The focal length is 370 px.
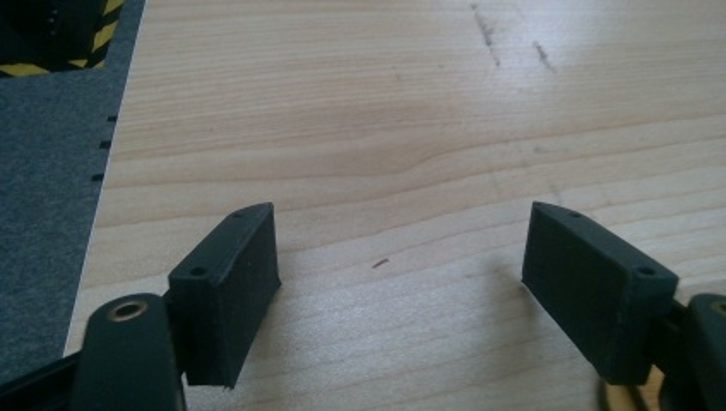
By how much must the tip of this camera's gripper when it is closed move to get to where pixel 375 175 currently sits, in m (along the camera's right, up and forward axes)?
(-0.006, 0.017, 0.012)

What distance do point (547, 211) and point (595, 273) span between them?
1.8 centimetres

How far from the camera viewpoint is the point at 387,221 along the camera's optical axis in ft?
0.384

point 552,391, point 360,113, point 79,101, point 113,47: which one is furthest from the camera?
point 113,47

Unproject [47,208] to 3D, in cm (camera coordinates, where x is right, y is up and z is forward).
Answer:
(-72.6, -0.7, 84.3)

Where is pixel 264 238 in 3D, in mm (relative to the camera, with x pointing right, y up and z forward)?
(-23, -8, 84)

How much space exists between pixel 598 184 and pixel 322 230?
94 millimetres

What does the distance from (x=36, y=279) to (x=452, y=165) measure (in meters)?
0.958

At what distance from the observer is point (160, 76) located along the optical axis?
0.147m

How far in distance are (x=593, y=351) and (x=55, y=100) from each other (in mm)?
1337

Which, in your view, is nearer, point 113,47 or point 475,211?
point 475,211

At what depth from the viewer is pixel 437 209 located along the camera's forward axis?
0.119 metres

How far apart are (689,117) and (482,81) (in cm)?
7.9

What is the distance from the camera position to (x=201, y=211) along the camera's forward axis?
0.118m

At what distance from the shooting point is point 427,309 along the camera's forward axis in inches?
4.08

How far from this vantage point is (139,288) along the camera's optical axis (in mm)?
105

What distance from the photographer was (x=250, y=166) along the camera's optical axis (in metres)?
0.127

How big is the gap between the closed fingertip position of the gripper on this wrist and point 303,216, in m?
0.029

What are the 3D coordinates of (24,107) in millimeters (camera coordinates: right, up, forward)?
(-921, 266, 1000)

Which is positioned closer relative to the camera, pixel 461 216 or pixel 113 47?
pixel 461 216

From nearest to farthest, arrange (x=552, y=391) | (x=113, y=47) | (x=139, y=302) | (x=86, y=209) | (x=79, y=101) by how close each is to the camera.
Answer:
(x=139, y=302), (x=552, y=391), (x=86, y=209), (x=79, y=101), (x=113, y=47)

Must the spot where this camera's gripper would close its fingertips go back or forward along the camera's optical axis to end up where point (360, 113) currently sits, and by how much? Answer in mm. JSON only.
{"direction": "forward", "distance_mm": 26}

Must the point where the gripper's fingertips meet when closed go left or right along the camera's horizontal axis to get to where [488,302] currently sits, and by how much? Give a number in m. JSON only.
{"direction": "right", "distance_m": 0.026}

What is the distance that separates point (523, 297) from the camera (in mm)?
106

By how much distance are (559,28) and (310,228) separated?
145mm

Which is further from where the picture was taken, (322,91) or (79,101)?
(79,101)

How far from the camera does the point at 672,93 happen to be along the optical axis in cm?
14.7
